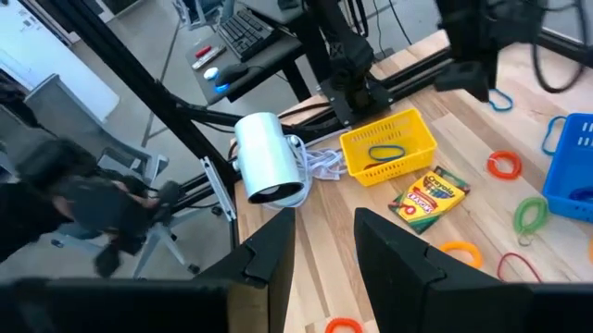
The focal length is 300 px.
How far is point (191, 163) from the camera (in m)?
2.479
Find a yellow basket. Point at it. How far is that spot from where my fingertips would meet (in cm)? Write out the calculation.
Where the fingertips would meet: pixel (325, 218), depth ≈ 10.9 cm
Yellow basket: pixel (387, 143), depth ≈ 61.0 cm
Forward = object depth − fingertip depth = 61.0 − 10.9 = 50.1 cm
Right of the fingertips ≈ 17.5 cm
Down from the fingertips ≈ -6.7 cm
Total distance = √(forward² + right² + down²) = √(50.1² + 17.5² + (-6.7)²) = 53.5 cm
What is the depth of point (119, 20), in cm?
538.3
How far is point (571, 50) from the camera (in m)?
0.551
